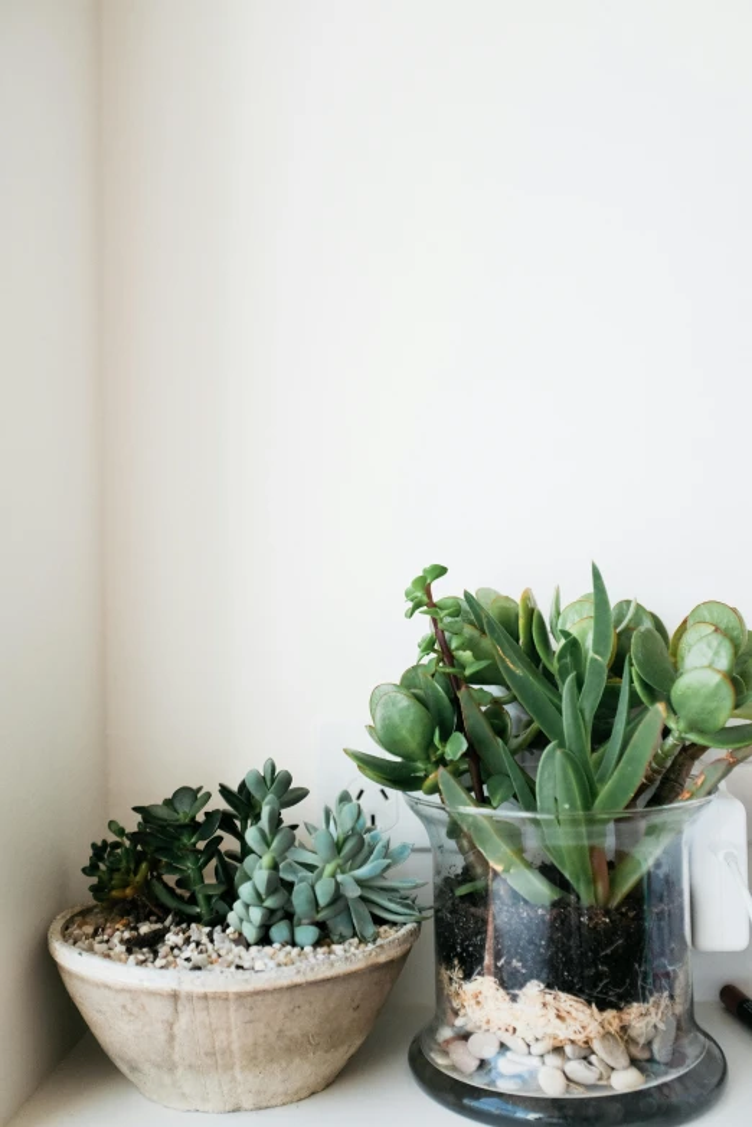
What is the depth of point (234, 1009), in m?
0.61
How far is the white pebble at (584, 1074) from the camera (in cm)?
59.0
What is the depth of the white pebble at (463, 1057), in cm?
63.2
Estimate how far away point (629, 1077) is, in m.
0.59
